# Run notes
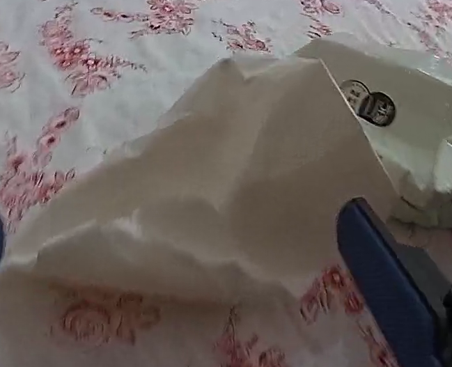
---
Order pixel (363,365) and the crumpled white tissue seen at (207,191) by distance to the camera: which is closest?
The crumpled white tissue seen at (207,191).
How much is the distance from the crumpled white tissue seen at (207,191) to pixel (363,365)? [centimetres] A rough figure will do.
~9 centimetres.
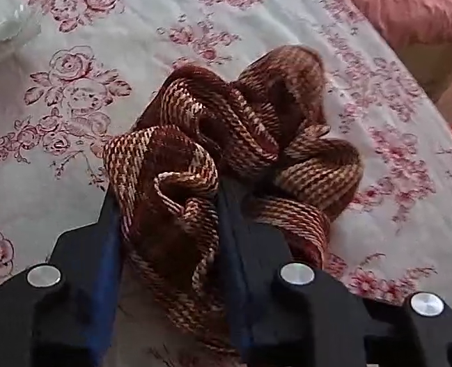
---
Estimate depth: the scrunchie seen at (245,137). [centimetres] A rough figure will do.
~13 centimetres.
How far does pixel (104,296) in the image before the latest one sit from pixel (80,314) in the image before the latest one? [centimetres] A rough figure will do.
~1 centimetre.
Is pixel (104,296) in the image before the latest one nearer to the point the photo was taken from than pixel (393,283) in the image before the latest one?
No.
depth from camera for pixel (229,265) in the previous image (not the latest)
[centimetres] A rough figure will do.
~12 centimetres.
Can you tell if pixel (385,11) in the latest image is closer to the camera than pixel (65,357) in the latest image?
No.
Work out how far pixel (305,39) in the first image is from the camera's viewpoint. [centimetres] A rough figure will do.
~25 centimetres.
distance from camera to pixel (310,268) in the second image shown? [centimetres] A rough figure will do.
~9 centimetres.
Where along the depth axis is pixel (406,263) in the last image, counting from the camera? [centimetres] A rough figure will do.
~16 centimetres.
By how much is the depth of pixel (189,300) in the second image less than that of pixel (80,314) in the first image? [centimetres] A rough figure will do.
2 centimetres.
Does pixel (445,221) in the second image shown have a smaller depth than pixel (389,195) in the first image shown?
No.
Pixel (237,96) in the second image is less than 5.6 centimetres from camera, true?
No.
